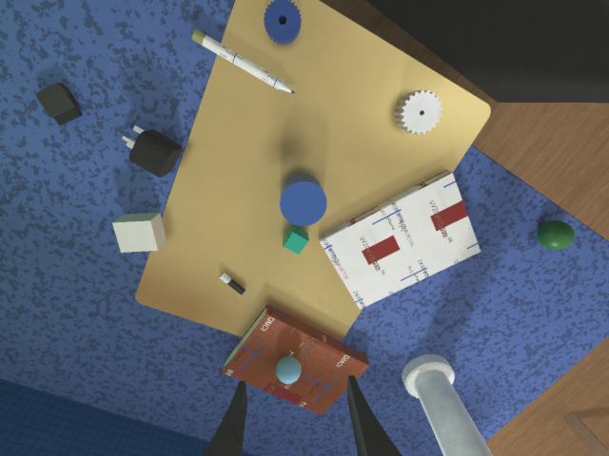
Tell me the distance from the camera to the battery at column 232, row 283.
In camera coordinates, the battery at column 232, row 283 has a depth of 460 mm.
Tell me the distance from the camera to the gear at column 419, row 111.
In camera coordinates, the gear at column 419, row 111 has a depth of 368 mm.
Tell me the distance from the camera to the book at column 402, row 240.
In camera coordinates, the book at column 402, row 240 has a depth of 442 mm.
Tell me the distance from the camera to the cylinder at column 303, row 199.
In camera coordinates, the cylinder at column 303, row 199 has a depth of 381 mm.
